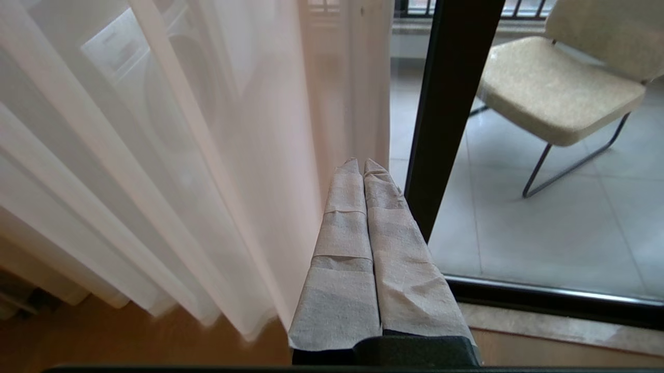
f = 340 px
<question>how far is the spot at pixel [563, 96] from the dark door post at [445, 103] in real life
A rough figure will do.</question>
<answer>0.9 meters</answer>
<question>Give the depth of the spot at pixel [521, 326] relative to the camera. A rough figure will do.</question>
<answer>1.1 meters</answer>
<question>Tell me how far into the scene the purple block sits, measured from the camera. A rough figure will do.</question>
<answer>not in this picture</answer>
